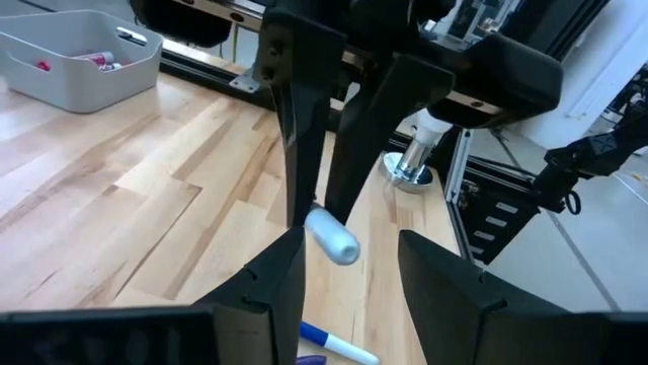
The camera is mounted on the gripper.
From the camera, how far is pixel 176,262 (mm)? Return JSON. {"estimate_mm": 316}
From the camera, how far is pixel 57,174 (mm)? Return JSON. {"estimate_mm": 355}
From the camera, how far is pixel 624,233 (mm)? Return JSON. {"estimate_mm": 2677}
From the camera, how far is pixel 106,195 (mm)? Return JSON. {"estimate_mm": 354}
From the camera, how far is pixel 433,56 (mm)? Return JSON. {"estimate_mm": 145}
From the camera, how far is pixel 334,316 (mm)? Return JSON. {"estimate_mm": 323}
